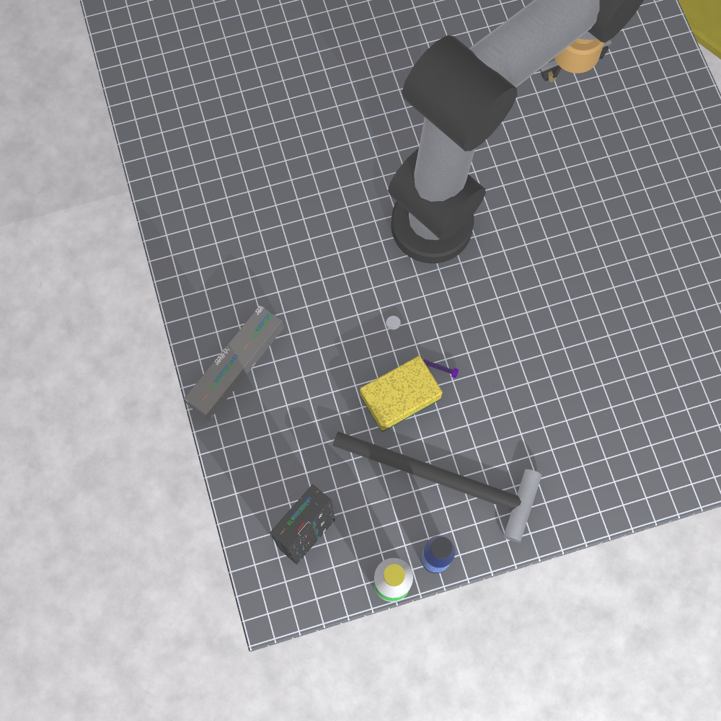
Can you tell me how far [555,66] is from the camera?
1.709 m

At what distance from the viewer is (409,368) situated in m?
1.675

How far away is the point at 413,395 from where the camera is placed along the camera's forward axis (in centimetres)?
166.2

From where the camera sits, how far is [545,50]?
144.5cm

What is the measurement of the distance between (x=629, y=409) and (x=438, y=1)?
0.813 m

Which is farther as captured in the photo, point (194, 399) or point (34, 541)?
point (34, 541)

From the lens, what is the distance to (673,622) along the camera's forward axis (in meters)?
2.342

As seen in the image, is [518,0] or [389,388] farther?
[518,0]

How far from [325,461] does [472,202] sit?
0.462m

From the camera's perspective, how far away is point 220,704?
2293mm

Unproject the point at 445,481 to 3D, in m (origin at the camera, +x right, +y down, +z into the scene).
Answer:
(0.131, 0.187, 1.638)

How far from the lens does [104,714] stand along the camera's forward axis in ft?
7.507

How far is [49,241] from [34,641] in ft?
3.123

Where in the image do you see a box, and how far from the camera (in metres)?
(303,524), 1.459 metres

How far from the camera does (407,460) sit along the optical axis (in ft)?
5.402

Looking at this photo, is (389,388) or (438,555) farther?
(389,388)

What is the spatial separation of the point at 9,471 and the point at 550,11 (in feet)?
5.348

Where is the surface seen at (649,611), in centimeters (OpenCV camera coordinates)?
(63.8, 55.4, 234.9)
